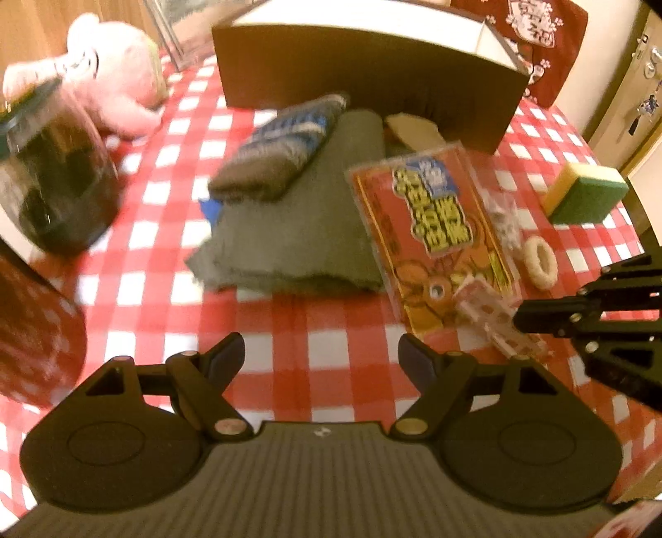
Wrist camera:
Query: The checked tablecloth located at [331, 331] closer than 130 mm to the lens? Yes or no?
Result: No.
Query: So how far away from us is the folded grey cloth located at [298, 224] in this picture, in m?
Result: Roughly 0.229 m.
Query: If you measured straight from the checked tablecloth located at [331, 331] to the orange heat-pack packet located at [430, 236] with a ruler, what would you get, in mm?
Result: Roughly 105 mm.
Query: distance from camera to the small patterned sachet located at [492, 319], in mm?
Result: Roughly 206 mm.
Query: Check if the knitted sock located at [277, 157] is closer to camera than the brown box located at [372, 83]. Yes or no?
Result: Yes.
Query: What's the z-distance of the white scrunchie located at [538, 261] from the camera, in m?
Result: Roughly 0.226 m.
